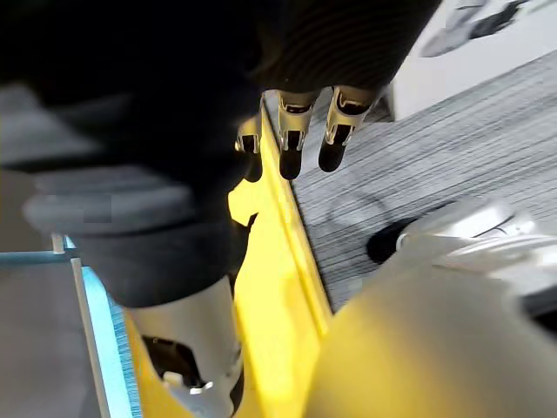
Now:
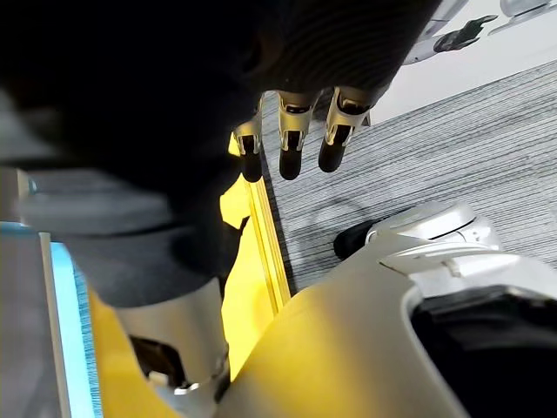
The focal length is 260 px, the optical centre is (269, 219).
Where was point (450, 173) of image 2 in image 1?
[489, 163]
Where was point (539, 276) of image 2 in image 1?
out of view
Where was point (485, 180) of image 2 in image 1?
[528, 168]
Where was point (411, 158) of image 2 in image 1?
[443, 151]
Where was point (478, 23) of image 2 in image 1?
[514, 5]
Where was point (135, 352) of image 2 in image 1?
on the gripper
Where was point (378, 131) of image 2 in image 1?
[405, 126]
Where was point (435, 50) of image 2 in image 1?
[469, 37]
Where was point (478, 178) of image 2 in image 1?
[520, 165]
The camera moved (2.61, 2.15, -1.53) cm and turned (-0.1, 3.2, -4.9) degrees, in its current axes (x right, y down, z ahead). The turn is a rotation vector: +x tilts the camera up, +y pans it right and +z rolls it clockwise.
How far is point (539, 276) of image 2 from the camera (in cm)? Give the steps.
Match in image 1: out of view, so can't triangulate
Depth by eye ≈ 10.8 cm
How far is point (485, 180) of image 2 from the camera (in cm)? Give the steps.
Match in image 1: (528, 168)
Lens distortion: too large to triangulate
Depth by eye ≈ 47.7 cm
